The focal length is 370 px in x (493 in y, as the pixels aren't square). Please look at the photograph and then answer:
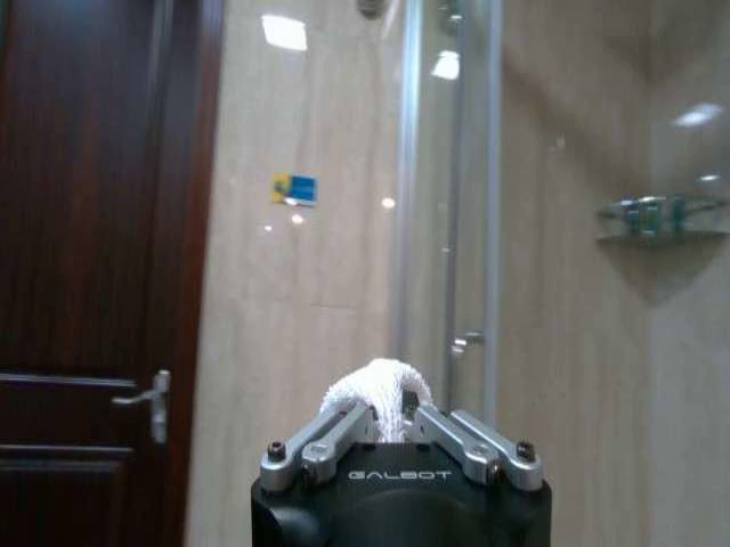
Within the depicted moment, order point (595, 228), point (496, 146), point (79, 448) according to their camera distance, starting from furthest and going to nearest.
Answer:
point (595, 228) > point (79, 448) > point (496, 146)

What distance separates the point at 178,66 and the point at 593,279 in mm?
1381

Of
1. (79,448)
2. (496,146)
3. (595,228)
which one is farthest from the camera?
(595,228)

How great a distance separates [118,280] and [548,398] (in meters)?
1.294

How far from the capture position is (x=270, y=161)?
104.9 cm

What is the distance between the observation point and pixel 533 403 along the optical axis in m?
1.127

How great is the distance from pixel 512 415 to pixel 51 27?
159.3 centimetres

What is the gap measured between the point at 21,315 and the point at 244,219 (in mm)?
639

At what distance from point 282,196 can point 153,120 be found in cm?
43.7

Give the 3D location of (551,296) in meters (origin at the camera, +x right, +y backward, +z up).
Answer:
(0.571, -1.159, -0.035)

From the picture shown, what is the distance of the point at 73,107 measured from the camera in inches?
42.08

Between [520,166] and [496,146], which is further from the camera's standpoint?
[520,166]

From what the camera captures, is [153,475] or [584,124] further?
[584,124]

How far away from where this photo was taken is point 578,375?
3.791 feet

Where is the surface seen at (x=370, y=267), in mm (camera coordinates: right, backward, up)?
(5, -1071, 31)

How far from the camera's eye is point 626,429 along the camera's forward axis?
3.815ft

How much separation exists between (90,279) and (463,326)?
1.030 metres

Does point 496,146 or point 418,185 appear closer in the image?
point 496,146

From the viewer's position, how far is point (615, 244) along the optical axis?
3.904 feet

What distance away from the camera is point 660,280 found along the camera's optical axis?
116.1 cm

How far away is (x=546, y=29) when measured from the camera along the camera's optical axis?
1.212 m

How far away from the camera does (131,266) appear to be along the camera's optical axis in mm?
1064

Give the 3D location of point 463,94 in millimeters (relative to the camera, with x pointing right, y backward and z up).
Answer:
(185, -722, 274)
